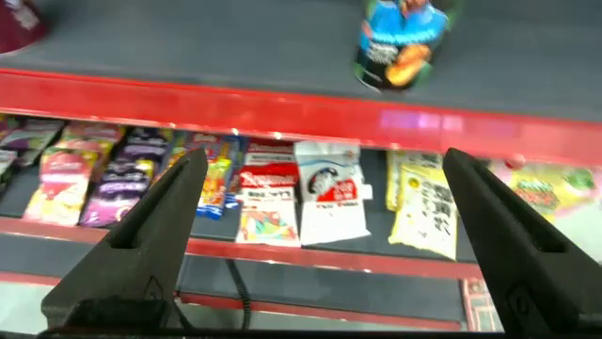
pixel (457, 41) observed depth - 30.5 centimeters
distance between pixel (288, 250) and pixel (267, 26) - 43.4 centimeters
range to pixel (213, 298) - 94.2 centimeters
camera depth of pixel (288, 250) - 62.2 centimeters
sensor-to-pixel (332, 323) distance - 97.5 centimeters
